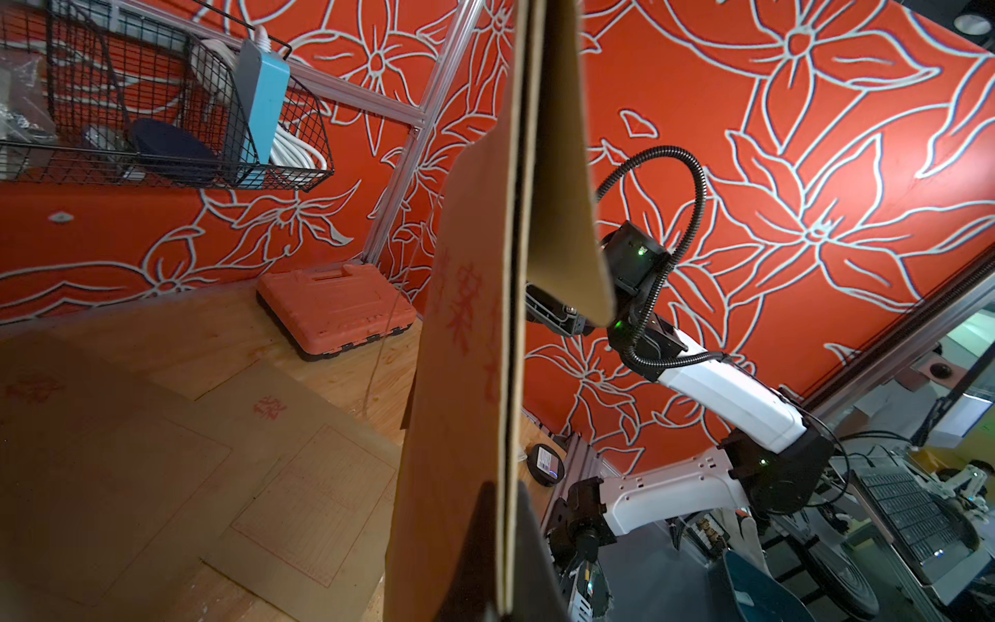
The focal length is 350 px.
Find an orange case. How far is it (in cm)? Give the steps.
Location: (333, 307)
Edges: (274, 317), (407, 301)
Size in pixels = √((407 − 274)² + (317 − 301)²) = 134 px
Actual size ≈ 26.9 cm
Distance = focal length × actual size / size in pixels = 350 × 26.9 / 134 = 70.3 cm
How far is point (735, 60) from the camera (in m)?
0.611
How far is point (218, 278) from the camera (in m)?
0.667
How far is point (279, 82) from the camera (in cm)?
40.3
